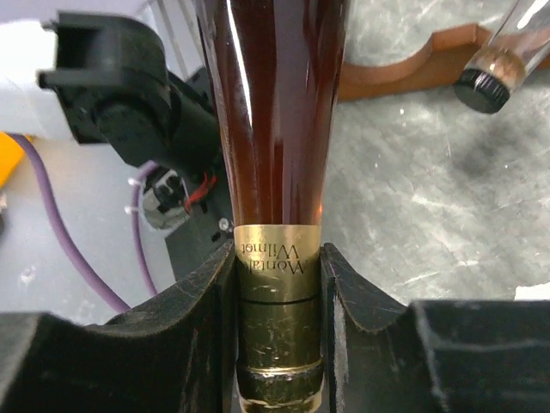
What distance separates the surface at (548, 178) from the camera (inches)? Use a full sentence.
The z-distance from the camera to the surface at (548, 178) is 8.2 inches.

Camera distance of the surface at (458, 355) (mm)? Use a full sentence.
In this image, the depth of the surface at (458, 355) is roughly 31 millimetres.

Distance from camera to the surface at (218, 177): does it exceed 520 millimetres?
no

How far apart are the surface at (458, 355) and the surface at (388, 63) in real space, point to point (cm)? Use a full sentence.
In the real scene, the surface at (458, 355) and the surface at (388, 63) are separated by 29.5 centimetres, point to point.

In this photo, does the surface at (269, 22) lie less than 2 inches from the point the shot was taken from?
no

